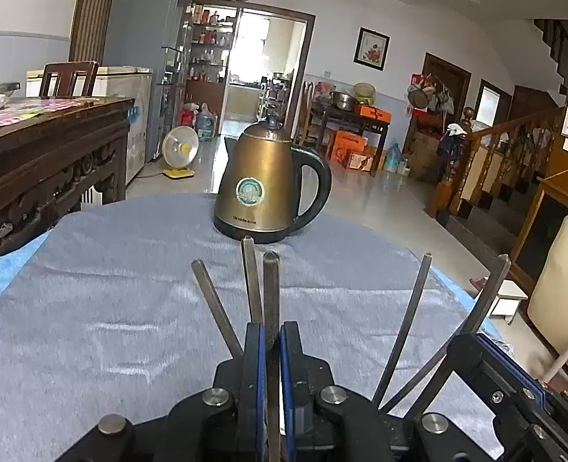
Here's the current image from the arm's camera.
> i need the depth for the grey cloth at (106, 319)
Estimated at 0.36 metres.
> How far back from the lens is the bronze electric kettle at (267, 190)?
Maybe 0.60 metres.
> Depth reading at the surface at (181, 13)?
Roughly 2.65 metres.
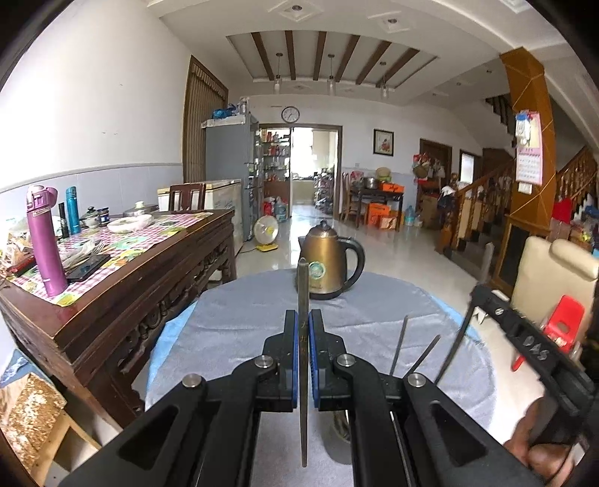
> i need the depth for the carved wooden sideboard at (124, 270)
Estimated at 0.39 metres.
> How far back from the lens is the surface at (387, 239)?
Maybe 3.55 metres.
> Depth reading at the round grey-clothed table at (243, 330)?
Roughly 0.56 metres.
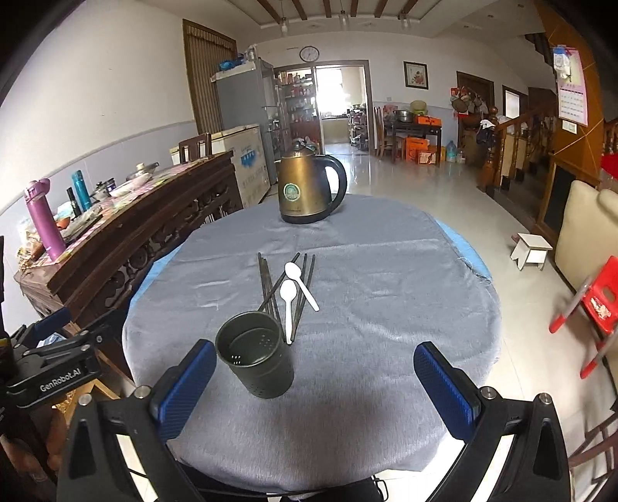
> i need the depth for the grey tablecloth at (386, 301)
Estimated at 0.41 metres.
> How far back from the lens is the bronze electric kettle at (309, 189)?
Maybe 0.62 metres.
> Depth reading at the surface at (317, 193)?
Roughly 0.64 metres.
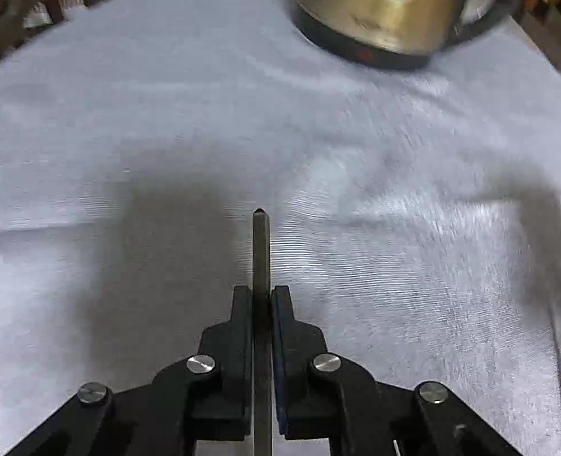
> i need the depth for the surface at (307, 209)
Estimated at 0.22 metres.
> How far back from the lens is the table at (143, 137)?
Maybe 0.23 metres.
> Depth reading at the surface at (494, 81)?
Roughly 0.34 metres.
